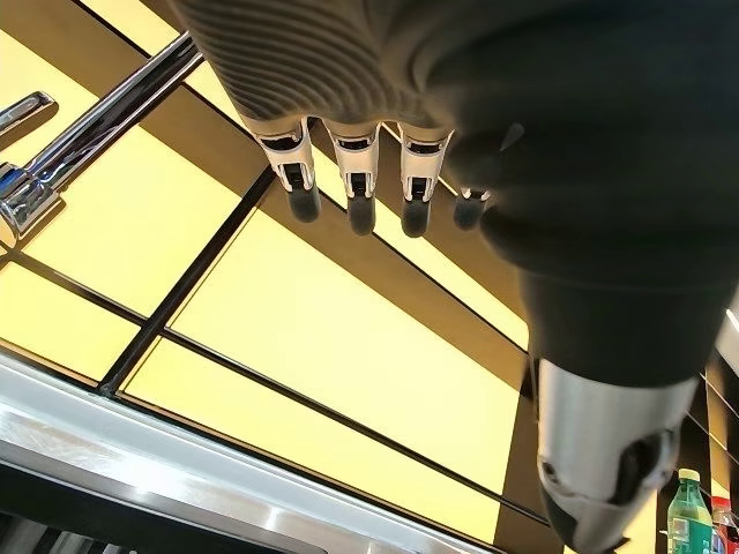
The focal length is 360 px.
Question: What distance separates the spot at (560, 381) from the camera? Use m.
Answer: 0.072 metres

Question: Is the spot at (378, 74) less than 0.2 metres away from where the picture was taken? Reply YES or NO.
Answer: YES

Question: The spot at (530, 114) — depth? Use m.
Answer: 0.055 metres

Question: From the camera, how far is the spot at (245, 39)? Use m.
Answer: 0.062 metres

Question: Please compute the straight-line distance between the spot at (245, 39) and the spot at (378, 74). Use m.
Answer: 0.023 metres

